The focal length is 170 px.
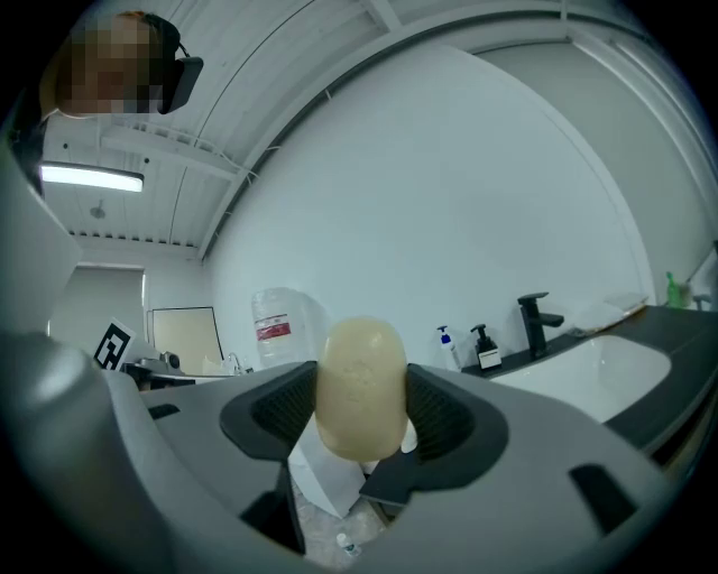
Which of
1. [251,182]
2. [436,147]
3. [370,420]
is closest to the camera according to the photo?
[370,420]

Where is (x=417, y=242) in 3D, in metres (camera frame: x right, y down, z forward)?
(0.220, -0.156, 0.613)

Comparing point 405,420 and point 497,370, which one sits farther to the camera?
point 497,370

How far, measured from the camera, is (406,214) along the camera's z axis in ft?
2.090

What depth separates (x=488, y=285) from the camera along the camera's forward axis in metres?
0.481

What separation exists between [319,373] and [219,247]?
9.203ft

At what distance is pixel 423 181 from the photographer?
1.965 feet

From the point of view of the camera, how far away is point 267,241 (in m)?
1.197

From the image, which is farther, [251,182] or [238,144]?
[251,182]

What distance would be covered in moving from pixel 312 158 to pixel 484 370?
4.684ft

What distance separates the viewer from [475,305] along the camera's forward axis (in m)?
0.502

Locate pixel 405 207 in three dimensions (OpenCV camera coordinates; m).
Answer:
(0.185, -0.308, 0.641)

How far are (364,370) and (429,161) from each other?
794 mm

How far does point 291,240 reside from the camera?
1.029m

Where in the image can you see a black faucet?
(534, 320)

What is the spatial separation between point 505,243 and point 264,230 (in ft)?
4.984

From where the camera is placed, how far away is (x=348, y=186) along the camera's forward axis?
0.799m

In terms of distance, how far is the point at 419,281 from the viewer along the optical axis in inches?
23.98
